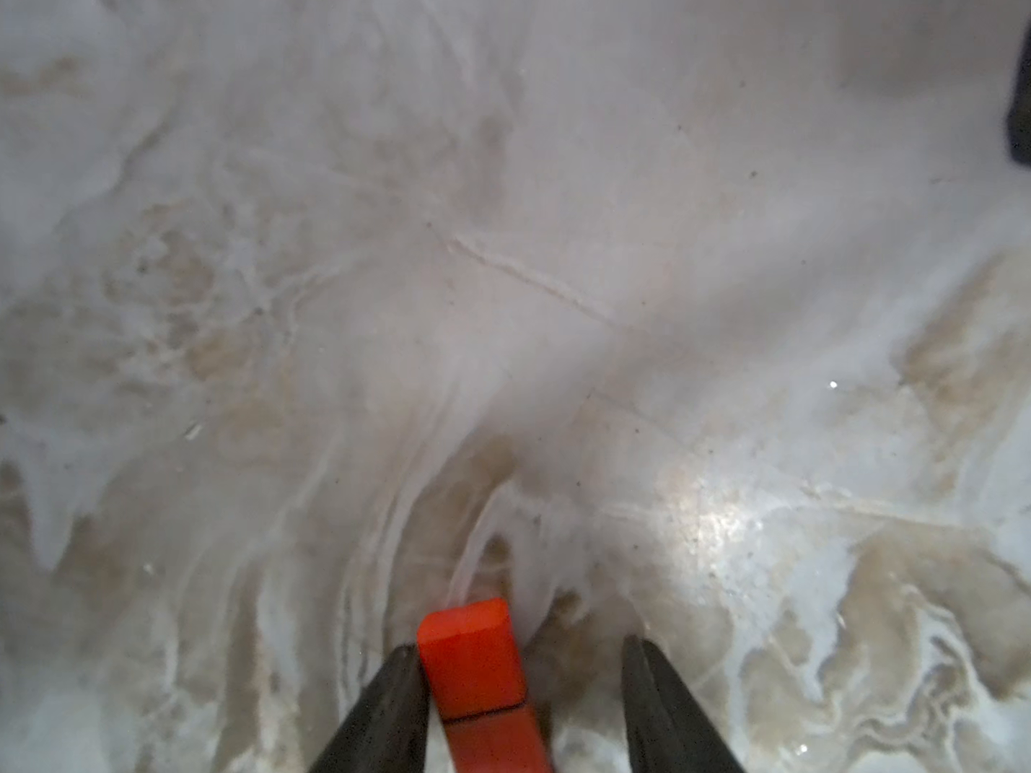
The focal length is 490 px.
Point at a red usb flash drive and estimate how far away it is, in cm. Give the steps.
Position in the image: (470, 656)
Edges: (444, 724), (527, 702)
Span in pixels = √((527 − 444)² + (724 − 702)²) = 86 px
Real span ≈ 1.5 cm
Depth = focal length × real span / span in pixels = 490 × 1.5 / 86 = 8.5 cm
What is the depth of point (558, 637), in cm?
8.9
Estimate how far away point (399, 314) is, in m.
0.081
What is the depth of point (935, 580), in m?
0.087
